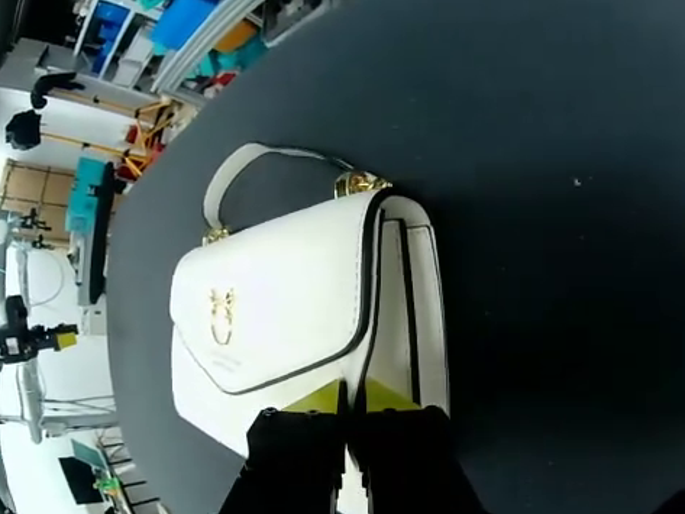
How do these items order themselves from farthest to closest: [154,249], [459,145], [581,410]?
1. [154,249]
2. [459,145]
3. [581,410]

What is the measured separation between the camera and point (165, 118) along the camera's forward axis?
8.948 feet

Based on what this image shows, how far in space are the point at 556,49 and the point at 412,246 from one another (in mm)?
150

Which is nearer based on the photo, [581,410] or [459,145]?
[581,410]

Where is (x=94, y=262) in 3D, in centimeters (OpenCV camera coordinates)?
(-116.9, 1.9, 109.9)

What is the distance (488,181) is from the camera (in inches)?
5.45

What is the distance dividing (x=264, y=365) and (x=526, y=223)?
0.14 meters

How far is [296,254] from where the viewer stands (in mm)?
129

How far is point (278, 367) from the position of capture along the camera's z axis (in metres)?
0.13

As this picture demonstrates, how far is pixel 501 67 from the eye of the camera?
0.14m

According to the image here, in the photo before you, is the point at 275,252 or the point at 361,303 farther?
the point at 275,252

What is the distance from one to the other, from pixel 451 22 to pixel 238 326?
0.786 feet

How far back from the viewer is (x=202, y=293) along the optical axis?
19.1cm

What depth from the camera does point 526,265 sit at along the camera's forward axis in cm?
12.3

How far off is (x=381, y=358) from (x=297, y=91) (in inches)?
9.03

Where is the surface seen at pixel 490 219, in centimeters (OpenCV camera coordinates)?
(7.2, -1.9, 13.7)

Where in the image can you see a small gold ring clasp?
(219, 314)

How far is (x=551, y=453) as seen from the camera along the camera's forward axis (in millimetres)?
98
